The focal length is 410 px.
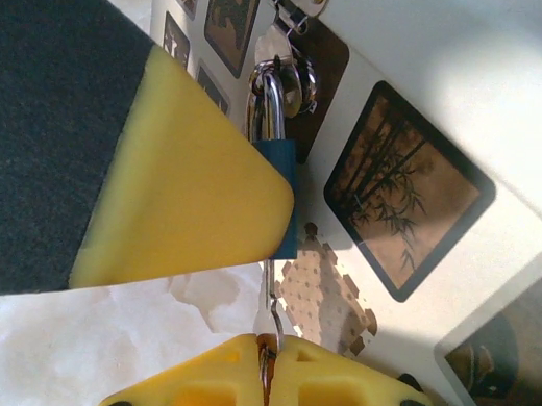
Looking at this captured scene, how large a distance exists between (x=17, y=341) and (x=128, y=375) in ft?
0.23

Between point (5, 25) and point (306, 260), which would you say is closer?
point (5, 25)

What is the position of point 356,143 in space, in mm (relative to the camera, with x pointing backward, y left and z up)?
(-71, -15, 10)

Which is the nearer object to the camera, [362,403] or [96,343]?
[362,403]

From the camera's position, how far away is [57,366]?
0.653ft

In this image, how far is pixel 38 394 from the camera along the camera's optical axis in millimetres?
193

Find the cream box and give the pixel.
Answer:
(446, 74)

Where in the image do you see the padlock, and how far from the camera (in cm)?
(284, 153), 8.2 cm

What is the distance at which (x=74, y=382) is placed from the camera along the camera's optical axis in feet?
0.63

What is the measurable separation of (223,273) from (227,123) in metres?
0.16

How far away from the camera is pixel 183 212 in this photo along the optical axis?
0.06 m

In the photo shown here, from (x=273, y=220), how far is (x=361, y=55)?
0.105 ft

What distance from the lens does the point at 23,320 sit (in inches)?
8.56

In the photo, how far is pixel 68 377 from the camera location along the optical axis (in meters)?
0.20

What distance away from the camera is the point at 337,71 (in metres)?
0.07

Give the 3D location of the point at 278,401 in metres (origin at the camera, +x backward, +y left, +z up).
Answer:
(-0.064, -0.001, -0.031)

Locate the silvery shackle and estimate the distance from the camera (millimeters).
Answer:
(269, 105), 84 millimeters

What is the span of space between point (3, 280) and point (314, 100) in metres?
0.06

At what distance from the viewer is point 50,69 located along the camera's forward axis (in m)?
0.05

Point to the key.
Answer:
(267,303)
